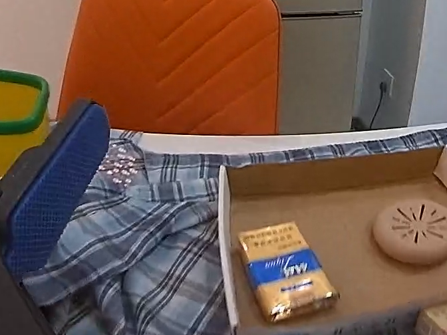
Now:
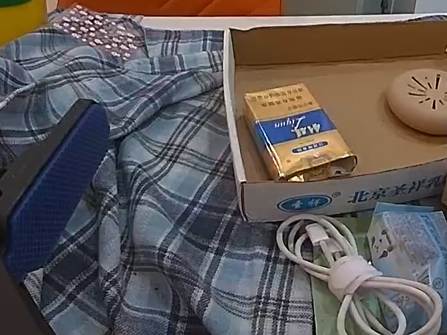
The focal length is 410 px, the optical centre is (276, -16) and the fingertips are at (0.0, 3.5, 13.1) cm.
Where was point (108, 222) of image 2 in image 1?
out of view
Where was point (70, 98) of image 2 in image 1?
[77, 232]
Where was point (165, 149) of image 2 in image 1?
[166, 279]
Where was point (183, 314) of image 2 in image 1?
out of view
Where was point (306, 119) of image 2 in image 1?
[294, 259]
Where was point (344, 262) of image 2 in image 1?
out of view
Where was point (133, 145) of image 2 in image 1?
[137, 277]
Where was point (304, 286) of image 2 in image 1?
out of view
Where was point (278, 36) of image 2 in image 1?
[270, 171]
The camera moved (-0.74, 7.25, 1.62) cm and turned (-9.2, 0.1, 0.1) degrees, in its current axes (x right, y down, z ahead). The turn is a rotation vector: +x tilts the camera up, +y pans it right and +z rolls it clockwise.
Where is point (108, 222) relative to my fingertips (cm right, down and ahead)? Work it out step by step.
Match in image 1: out of view, so can't triangulate
Depth by eye ~ 18.2 cm
Right of the camera ~ -9.2 cm
Down from the camera ~ 12.9 cm
From the fingertips = (right, down, depth) - fingertips = (-9.2, 12.9, 18.2) - (0.0, 3.5, 13.1) = (-9.2, 9.4, 5.1) cm
Between the fingers? no
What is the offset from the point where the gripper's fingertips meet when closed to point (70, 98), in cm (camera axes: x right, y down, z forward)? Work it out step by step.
Match in image 1: (77, 232)
Lens distortion: too large to triangulate
Depth by eye ~ 26.5 cm
Right of the camera ~ -15.1 cm
Down from the camera ~ 8.3 cm
From the fingertips = (right, down, depth) - fingertips = (-15.1, 8.3, 26.5) - (0.0, 3.5, 13.1) = (-15.1, 4.8, 13.4) cm
Between the fingers? no
